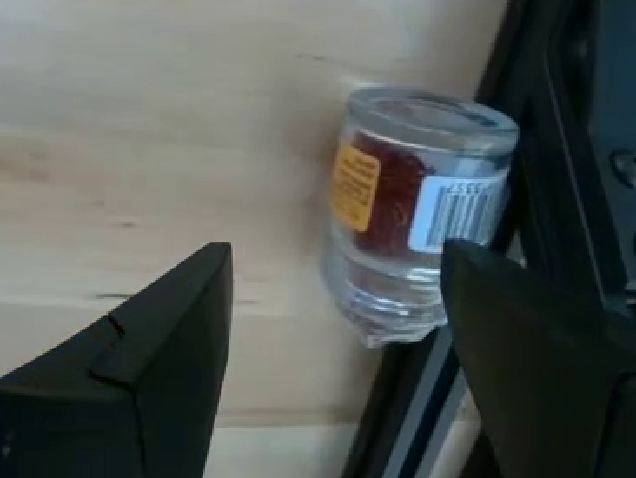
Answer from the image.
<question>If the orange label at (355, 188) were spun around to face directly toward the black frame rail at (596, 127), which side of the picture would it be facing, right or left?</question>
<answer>right</answer>
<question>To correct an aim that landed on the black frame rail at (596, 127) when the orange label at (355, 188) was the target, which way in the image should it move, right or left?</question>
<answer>left</answer>
